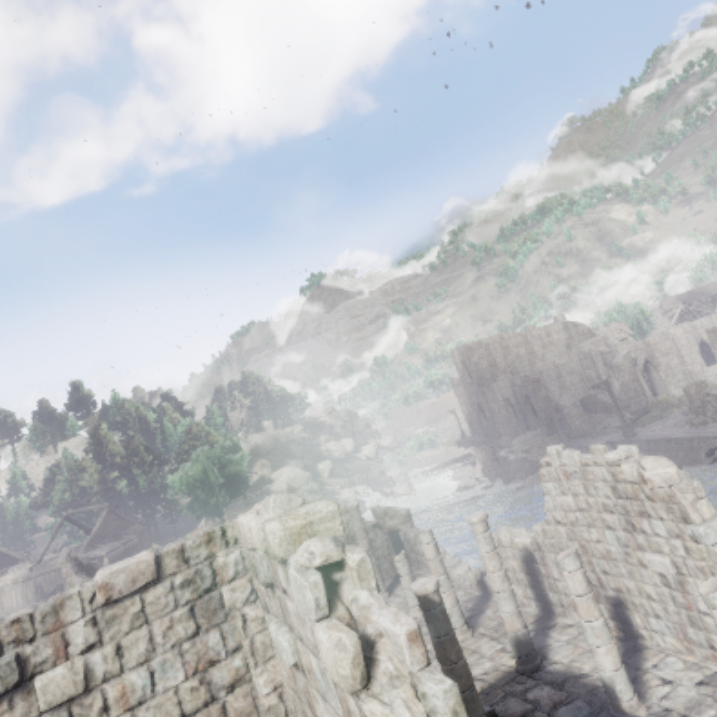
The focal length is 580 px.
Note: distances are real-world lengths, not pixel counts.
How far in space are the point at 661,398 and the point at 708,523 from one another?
2030 inches

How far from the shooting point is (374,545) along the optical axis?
2980cm

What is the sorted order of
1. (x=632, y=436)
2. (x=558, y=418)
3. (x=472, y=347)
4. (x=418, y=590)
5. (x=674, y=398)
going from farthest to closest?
1. (x=472, y=347)
2. (x=558, y=418)
3. (x=674, y=398)
4. (x=632, y=436)
5. (x=418, y=590)

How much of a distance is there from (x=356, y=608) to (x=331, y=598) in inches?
10.6

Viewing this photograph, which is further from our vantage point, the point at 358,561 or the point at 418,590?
the point at 418,590

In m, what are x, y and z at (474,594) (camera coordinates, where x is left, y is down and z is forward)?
(-4.20, 8.69, 24.11)

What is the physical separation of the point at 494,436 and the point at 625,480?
67.8 meters

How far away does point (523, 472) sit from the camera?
205ft

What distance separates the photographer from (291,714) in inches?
328

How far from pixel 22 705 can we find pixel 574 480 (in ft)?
46.1

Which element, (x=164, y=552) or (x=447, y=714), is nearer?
(x=447, y=714)

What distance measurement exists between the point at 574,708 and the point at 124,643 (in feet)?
37.0

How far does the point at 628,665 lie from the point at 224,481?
55263 mm

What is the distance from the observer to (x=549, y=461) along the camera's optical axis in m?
18.1

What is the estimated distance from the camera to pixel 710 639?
1499cm

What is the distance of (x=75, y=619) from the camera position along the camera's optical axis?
308 inches

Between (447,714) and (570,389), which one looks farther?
(570,389)

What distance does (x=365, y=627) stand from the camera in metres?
5.59

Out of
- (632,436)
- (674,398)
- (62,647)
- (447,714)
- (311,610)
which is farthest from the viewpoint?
(674,398)

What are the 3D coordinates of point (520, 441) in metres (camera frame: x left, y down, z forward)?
(-16.72, 8.32, 65.71)

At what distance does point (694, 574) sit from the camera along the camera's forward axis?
14.7 m

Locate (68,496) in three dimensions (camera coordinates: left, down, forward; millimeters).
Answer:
(35823, 16550, 71225)

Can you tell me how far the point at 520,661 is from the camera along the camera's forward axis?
56.7 ft
